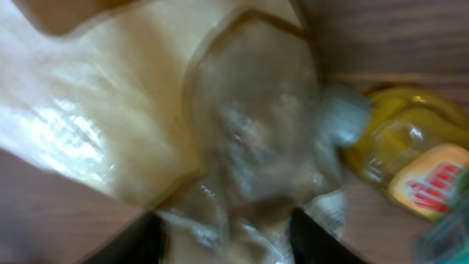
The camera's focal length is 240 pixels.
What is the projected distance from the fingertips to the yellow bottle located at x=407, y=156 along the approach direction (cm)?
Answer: 2.7 centimetres
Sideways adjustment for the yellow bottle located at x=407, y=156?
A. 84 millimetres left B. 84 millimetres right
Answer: B
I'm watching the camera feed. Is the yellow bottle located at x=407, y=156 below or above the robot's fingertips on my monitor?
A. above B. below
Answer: A
